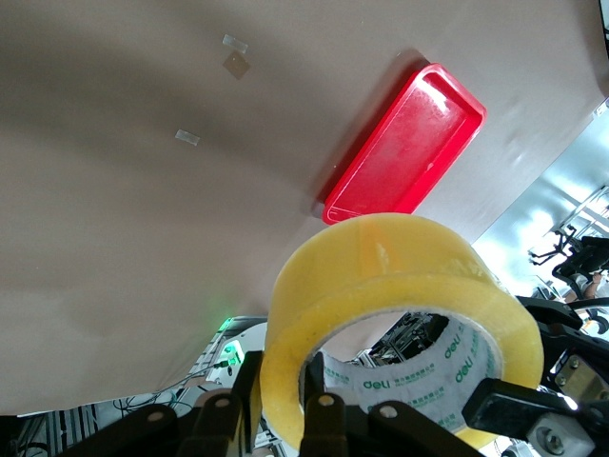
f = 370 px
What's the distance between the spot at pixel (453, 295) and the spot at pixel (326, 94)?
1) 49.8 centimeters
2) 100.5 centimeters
1
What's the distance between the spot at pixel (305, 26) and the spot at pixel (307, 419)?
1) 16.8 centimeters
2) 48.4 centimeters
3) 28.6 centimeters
2
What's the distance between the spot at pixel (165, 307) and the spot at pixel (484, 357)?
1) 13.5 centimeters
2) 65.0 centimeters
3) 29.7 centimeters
2
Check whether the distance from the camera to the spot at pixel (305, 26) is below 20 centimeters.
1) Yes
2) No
2
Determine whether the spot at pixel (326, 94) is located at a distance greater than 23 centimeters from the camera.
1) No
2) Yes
2
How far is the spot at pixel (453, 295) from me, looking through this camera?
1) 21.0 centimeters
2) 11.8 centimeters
2
